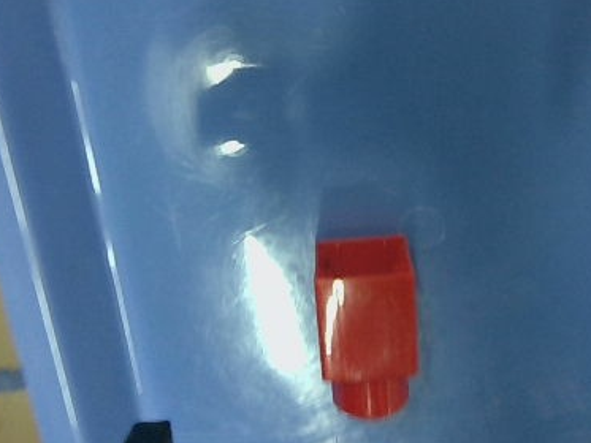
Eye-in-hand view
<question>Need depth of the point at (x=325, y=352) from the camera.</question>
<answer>23.2 centimeters.</answer>
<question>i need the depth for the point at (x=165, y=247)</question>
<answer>25.6 centimeters.</answer>
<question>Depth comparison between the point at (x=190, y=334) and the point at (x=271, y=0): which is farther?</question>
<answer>The point at (x=190, y=334).</answer>
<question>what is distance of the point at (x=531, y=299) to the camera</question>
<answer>25.8 centimeters.</answer>
